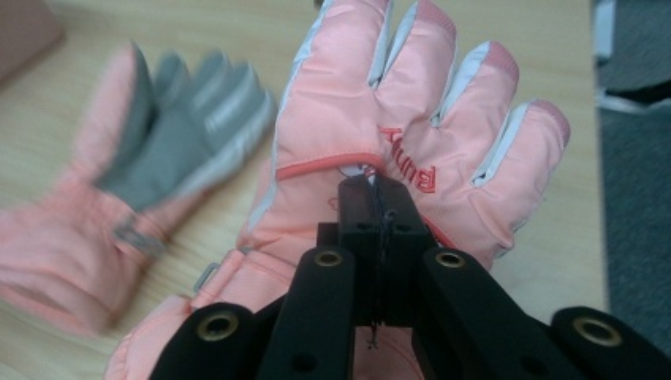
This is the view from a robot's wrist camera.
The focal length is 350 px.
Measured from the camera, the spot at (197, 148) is 8.9 inches away.
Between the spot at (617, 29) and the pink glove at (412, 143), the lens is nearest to the pink glove at (412, 143).
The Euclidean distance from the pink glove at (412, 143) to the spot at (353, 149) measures 1.0 inches.
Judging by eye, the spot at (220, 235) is 8.7 inches from the camera.
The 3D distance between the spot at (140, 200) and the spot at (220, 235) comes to 2.0 inches.
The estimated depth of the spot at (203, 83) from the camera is 10.4 inches.
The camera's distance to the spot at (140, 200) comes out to 7.9 inches.
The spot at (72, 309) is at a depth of 6.4 inches.
